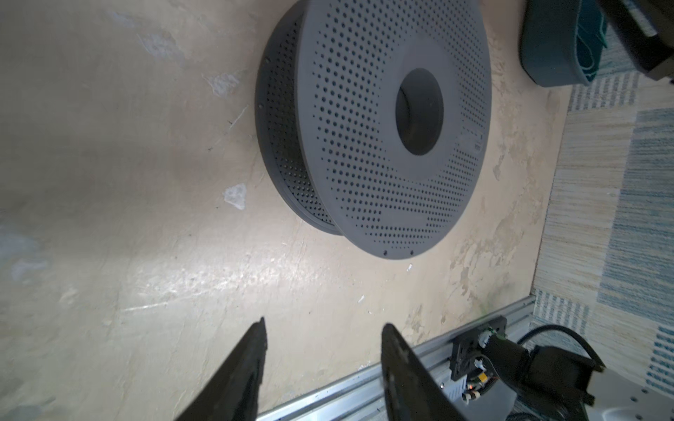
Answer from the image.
- proximity winner the grey spool at (364, 145) vs the spot at pixel (453, 367): the grey spool at (364, 145)
- the spot at pixel (182, 33) range from camera: 14.0cm
- front-most of the spot at pixel (65, 188), the spot at pixel (507, 314): the spot at pixel (65, 188)
- the grey spool at (364, 145) ↔ the spot at pixel (463, 194) distance: 12.6cm
- estimated depth of the spot at pixel (397, 335): 8.5cm
